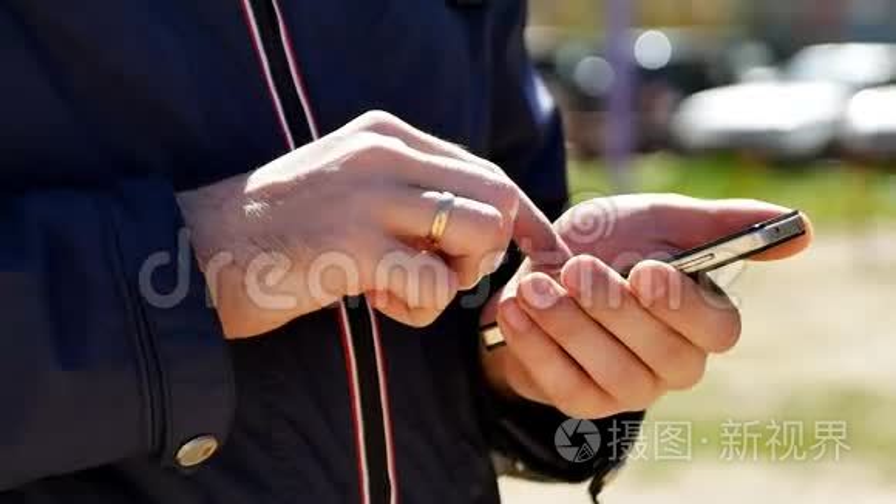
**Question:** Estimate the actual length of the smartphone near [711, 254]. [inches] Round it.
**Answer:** It's 5 in long.

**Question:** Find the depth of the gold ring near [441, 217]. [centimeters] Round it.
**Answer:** It's 79 cm away.

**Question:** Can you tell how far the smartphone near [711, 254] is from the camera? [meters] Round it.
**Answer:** Around 0.87 m.

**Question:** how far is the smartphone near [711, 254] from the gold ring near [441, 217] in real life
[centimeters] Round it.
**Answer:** My estimate is 14 cm.

